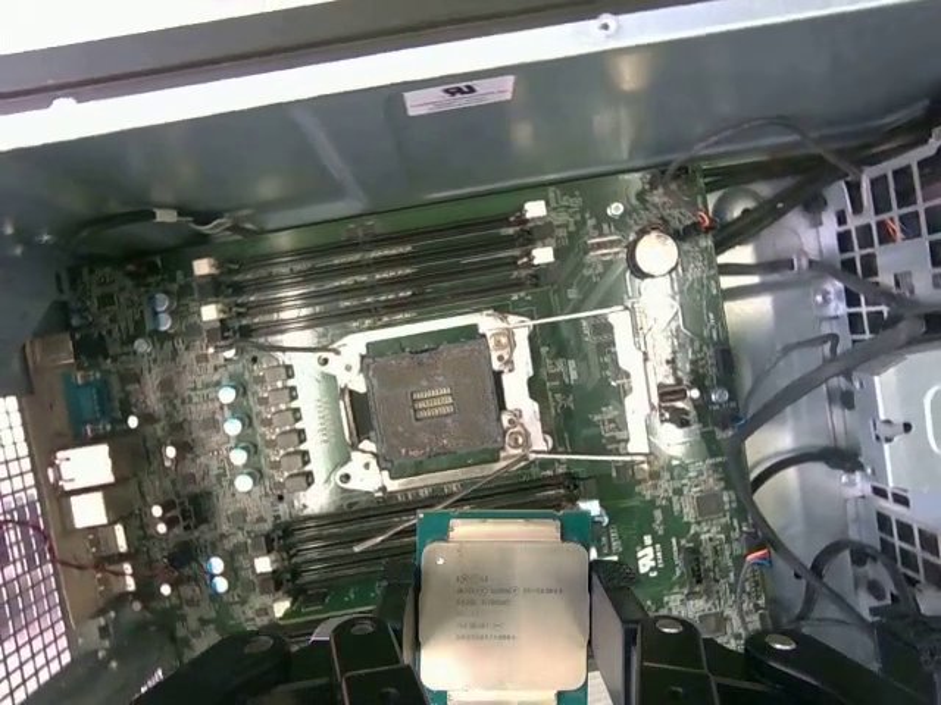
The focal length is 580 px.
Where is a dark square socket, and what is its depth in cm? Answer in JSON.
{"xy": [430, 410], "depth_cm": 27.2}
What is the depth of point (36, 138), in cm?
12.2
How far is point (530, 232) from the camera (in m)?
0.257
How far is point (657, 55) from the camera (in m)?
0.152
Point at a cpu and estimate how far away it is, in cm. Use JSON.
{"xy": [500, 599], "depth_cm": 14.3}
